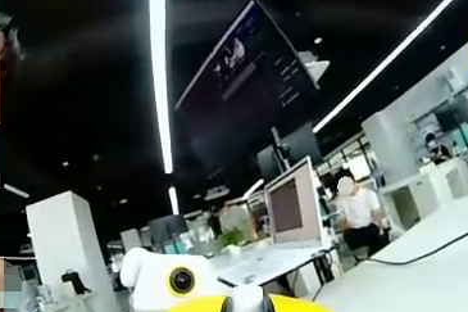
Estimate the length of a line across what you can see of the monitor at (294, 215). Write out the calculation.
Real size ≈ 21.4 cm
Edge pixels: (288, 171), (298, 241)
Apparent size = √((298 − 288)² + (241 − 171)²) = 71 px
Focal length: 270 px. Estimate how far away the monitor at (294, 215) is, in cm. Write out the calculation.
Depth = focal length × real size ÷ apparent size = 270 × 21.4 ÷ 71 = 81.4 cm
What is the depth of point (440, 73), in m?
4.168
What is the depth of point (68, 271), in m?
3.437
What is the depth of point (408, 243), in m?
0.692
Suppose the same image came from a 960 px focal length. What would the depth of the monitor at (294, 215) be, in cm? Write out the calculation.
Depth = focal length × real size ÷ apparent size = 960 × 21.4 ÷ 71 = 289.4 cm
